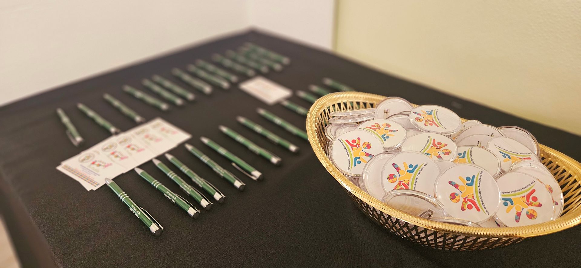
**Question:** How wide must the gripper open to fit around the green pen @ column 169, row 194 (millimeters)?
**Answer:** 9

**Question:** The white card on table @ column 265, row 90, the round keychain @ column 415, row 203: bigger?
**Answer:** white card on table

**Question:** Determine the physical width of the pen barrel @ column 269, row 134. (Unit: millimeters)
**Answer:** 10

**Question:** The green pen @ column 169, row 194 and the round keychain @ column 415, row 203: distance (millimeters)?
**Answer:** 272

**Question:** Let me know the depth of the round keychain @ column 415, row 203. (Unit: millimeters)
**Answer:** 344

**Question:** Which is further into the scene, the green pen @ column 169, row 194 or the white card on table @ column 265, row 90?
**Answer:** white card on table

